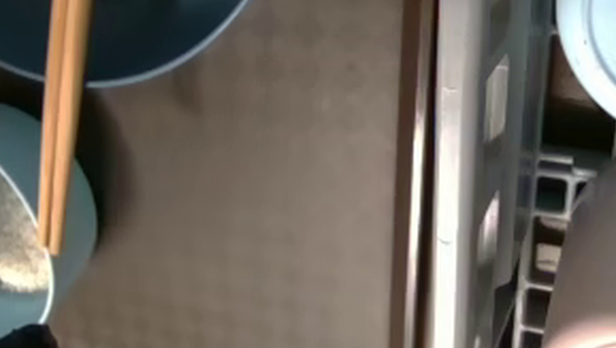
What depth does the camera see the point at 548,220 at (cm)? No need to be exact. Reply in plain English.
Looking through the camera, the point at 548,220 is about 25 centimeters away.
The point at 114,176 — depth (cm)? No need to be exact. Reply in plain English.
The camera is separated from the point at 114,176 by 34 centimeters.
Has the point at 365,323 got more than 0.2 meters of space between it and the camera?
yep
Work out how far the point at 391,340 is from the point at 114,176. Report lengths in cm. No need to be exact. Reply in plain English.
The estimated distance from the point at 114,176 to the point at 391,340 is 15 centimeters.
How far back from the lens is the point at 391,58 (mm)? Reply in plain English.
From the lens, the point at 391,58 is about 255 millimeters away.
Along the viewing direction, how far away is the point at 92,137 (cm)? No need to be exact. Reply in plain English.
The distance from the camera to the point at 92,137 is 33 centimeters.
